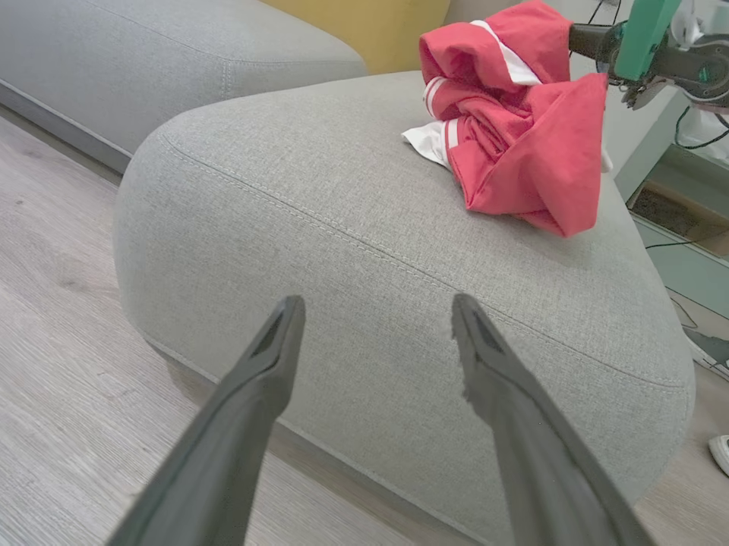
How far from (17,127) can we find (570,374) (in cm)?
118.5

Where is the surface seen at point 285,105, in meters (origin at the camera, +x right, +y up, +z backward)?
(-0.085, 0.181, -0.396)

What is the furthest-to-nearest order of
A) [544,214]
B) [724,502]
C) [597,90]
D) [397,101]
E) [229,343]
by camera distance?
[724,502]
[397,101]
[229,343]
[544,214]
[597,90]

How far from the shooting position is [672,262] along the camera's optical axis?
1.19m

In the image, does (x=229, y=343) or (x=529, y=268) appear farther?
(x=229, y=343)

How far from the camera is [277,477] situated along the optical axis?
46.1 cm

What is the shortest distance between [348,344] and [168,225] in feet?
0.62

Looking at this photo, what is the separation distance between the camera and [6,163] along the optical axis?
74.6 centimetres

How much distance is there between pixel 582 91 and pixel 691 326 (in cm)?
121.7

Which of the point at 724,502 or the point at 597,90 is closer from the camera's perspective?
the point at 597,90

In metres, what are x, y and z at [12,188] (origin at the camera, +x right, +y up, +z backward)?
(-0.657, 0.158, -0.699)

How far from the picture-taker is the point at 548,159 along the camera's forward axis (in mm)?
250

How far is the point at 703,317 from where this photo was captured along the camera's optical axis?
1146 mm

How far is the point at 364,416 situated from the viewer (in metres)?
0.33

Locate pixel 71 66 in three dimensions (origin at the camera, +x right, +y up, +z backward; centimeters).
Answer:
(-52.5, 37.0, -65.8)

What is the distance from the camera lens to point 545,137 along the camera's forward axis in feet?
0.82

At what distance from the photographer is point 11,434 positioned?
417 millimetres

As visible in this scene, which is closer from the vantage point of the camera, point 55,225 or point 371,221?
point 371,221

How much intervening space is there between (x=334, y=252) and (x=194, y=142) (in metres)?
0.17

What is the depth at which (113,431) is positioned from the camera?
0.45 meters

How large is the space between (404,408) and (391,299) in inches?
3.83

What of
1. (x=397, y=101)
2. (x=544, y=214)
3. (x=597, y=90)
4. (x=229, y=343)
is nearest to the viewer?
(x=597, y=90)

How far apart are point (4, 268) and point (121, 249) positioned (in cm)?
35.5
